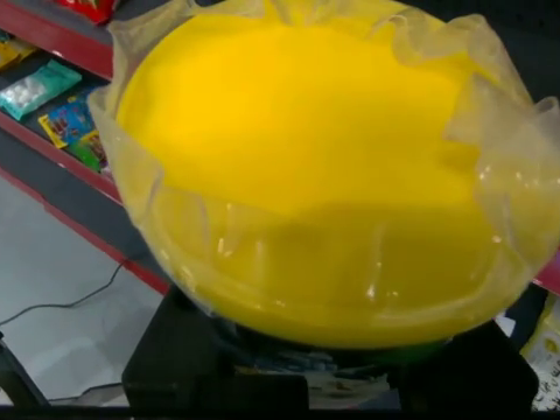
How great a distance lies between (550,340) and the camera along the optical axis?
2.123ft

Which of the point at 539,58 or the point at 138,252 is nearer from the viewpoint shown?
the point at 539,58

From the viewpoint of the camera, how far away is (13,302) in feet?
4.079

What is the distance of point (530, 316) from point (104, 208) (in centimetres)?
121.0

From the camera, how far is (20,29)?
543 millimetres

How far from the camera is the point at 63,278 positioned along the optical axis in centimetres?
127.3

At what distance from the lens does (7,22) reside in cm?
55.6

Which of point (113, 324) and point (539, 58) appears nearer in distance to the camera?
point (539, 58)

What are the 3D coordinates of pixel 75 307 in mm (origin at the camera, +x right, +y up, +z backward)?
(-655, -313, -1232)

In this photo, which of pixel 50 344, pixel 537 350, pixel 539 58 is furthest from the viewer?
pixel 50 344

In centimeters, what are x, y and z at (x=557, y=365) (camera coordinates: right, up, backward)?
(44.3, -24.9, -62.4)

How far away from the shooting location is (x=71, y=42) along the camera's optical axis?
494mm

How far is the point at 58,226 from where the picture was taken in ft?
4.460

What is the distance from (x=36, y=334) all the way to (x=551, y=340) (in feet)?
4.386

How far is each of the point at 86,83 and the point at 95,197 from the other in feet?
1.371

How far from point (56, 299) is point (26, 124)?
1.906ft

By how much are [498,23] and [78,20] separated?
1.754ft

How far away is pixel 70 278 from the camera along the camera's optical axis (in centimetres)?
127.2

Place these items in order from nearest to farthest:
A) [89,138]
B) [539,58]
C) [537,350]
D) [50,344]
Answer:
[539,58] → [537,350] → [89,138] → [50,344]

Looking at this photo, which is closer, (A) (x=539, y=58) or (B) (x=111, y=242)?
(A) (x=539, y=58)

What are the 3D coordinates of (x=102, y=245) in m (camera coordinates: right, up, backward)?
(-0.584, -0.118, -1.267)

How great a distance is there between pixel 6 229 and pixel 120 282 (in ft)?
1.626

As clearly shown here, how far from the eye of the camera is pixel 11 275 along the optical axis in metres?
1.287
